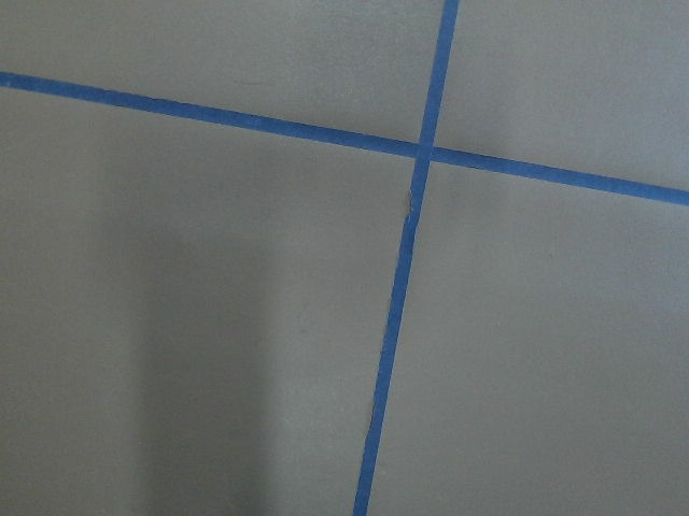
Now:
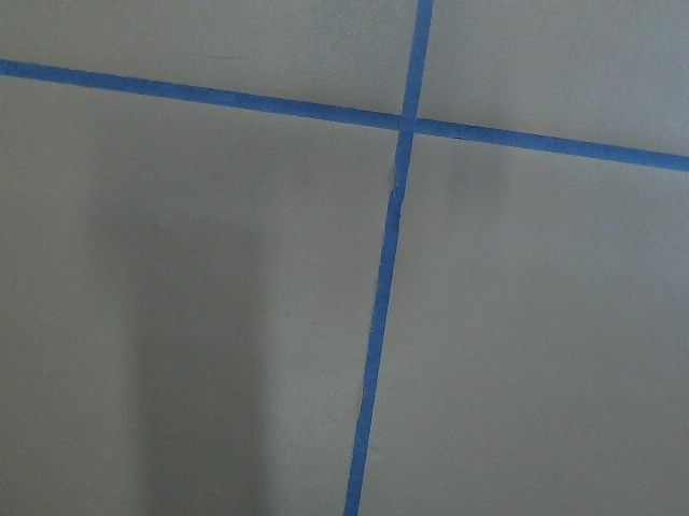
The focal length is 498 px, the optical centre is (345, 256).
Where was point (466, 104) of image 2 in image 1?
[481, 135]
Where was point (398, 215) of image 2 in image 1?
[412, 239]
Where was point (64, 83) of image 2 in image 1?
[96, 102]
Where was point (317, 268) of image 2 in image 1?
[332, 287]
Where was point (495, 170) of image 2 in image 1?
[506, 198]
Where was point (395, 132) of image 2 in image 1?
[412, 160]
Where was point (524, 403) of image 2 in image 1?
[528, 424]
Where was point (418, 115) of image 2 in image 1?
[434, 144]
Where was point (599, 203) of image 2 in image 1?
[604, 233]
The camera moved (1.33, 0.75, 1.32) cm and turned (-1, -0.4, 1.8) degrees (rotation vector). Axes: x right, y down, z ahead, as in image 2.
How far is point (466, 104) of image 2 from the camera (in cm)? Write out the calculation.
Same point in image 1: (481, 135)
Lens distortion: small
With the camera's turn undone = (481, 135) rotated by (1, 0.4, -1.8) degrees = (481, 121)
Disparity in y = 121 - 104 = 17 px
Pixels from centre = 121 - 256 = -135 px
Depth = (focal length × move down - pixels from centre × move ahead) / disparity = (498 × 0.75 - (-135) × 1.32) / 17 = (373.5 - (-178.2)) / 17 = 551.7 / 17 = 32.5 cm
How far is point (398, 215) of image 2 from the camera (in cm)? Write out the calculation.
Same point in image 1: (412, 239)
Lens distortion: small
With the camera's turn undone = (412, 239) rotated by (1, 0.4, -1.8) degrees = (415, 228)
Disparity in x = 415 - 398 = 17 px
Pixels from centre = 415 - 345 = 70 px
Depth = (focal length × move right - pixels from centre × move ahead) / disparity = (498 × 1.33 - 70 × 1.32) / 17 = (662.34 - 92.4) / 17 = 569.94 / 17 = 33.5 cm
